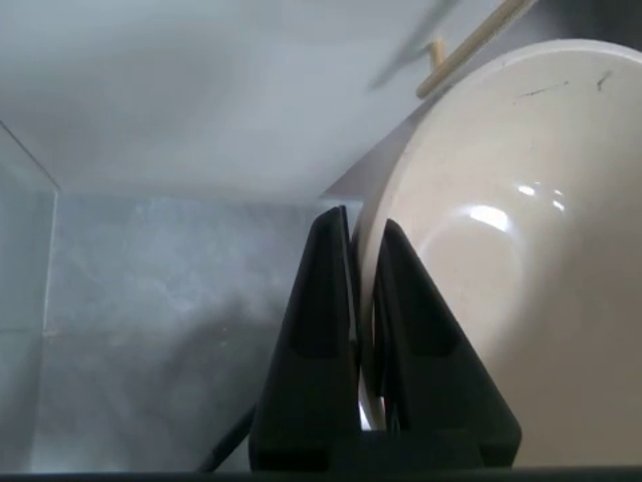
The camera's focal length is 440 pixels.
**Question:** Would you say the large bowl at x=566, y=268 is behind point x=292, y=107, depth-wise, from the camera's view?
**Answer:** no

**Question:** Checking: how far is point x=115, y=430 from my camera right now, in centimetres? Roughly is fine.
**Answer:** Measured from the camera, point x=115, y=430 is 74 centimetres away.

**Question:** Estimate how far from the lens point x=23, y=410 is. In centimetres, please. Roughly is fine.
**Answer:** The z-distance from the camera to point x=23, y=410 is 65 centimetres.

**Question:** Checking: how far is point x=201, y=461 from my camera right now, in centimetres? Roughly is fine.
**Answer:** Looking through the camera, point x=201, y=461 is about 78 centimetres away.

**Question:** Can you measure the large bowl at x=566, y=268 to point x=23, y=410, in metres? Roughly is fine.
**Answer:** As the crow flies, the large bowl at x=566, y=268 to point x=23, y=410 is 0.77 metres.

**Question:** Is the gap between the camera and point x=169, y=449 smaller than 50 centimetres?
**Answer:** no

